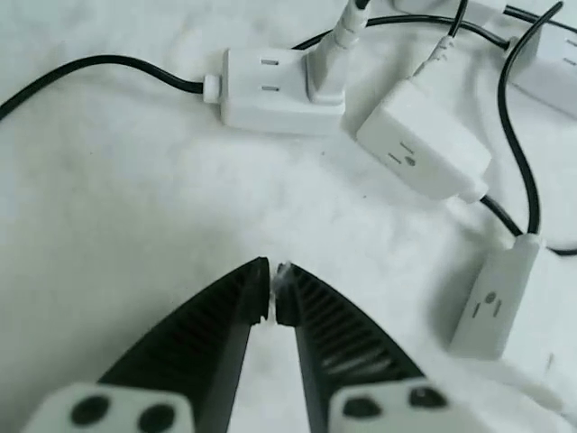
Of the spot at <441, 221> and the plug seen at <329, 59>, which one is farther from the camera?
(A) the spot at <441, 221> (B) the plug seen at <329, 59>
A
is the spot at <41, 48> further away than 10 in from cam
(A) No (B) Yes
A
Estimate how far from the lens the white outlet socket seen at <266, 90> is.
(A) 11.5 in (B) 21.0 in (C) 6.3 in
C
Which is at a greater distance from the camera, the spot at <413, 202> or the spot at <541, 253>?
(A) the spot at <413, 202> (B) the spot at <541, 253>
A
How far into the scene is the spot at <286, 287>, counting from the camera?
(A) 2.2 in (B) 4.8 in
B
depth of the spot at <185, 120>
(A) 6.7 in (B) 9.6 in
A
